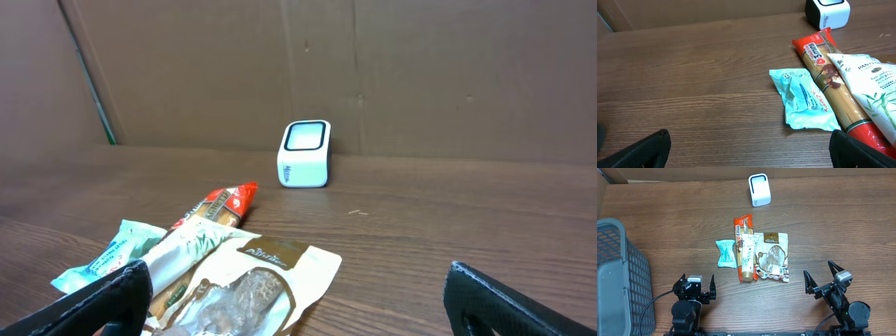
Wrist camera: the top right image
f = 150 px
- the teal packet at (802,97) offset left or right of the fingertips: right: 0.090 m
- the teal packet at (802,97) forward separation from the jaw tips along the tool axis: 0.141 m
